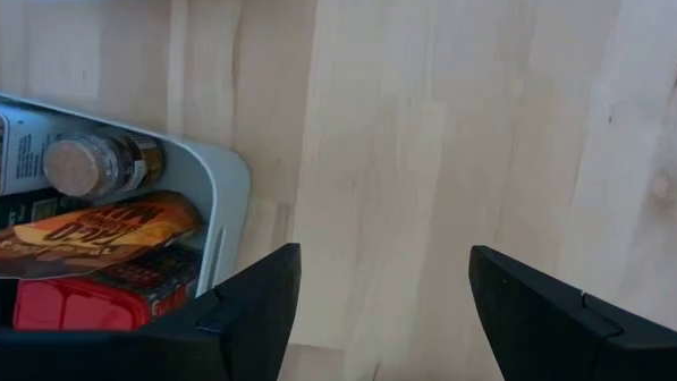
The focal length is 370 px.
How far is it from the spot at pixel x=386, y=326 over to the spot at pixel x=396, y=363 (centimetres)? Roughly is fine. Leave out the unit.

3

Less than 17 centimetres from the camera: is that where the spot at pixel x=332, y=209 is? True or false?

False

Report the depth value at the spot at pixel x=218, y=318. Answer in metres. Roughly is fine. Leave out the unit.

0.06

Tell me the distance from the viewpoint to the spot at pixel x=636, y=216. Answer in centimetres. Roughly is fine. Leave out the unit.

24

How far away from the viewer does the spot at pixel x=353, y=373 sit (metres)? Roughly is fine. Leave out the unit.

0.27

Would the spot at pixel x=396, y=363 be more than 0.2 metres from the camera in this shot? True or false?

True

